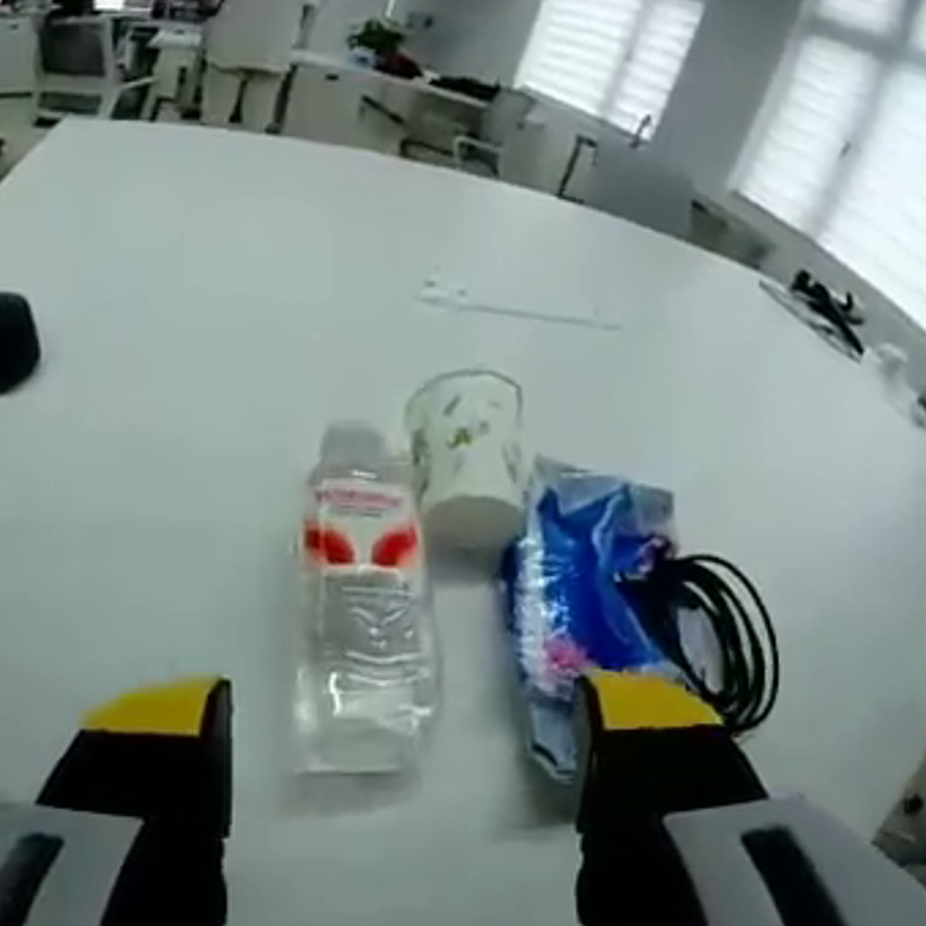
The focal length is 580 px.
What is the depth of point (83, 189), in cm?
54.4
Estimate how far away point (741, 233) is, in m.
2.289
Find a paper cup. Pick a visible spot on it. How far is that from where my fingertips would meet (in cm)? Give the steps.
Where the fingertips would meet: at (390, 649), depth ≈ 12.4 cm
Paper cup: at (465, 416), depth ≈ 30.3 cm
Forward = object depth - fingertip depth = 30.3 - 12.4 = 17.9 cm
Right of the fingertips ≈ 3.6 cm
Down from the fingertips ≈ -5.6 cm
Distance = sqrt(forward^2 + right^2 + down^2) = sqrt(17.9^2 + 3.6^2 + (-5.6)^2) = 19.1 cm
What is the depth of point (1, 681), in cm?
17.6
